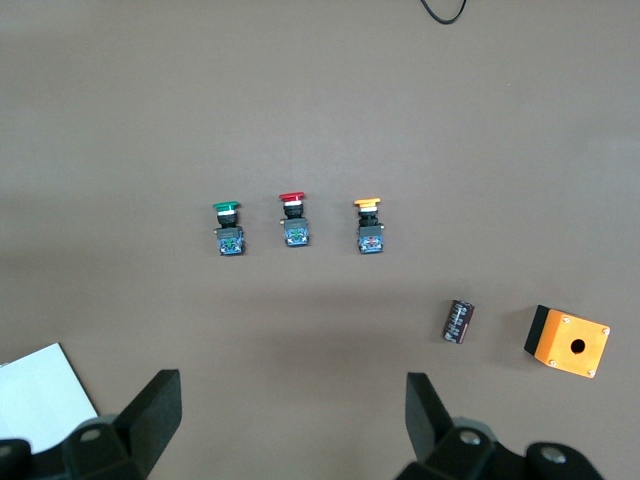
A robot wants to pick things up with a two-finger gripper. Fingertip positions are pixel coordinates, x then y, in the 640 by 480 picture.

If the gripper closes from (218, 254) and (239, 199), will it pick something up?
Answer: Yes

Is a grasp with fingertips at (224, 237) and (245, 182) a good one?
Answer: No

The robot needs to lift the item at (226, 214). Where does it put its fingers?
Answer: [[212, 230], [248, 225]]

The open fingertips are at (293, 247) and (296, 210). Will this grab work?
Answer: No

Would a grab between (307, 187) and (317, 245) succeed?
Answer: No

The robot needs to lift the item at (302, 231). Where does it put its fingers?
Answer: [[275, 221], [313, 216]]

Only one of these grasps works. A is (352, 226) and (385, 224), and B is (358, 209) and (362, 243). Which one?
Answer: A

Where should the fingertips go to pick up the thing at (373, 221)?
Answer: [[350, 227], [387, 224]]

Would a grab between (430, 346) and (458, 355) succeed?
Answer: No

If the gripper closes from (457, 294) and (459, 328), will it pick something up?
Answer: No

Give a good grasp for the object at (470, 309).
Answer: [[444, 342], [466, 296]]

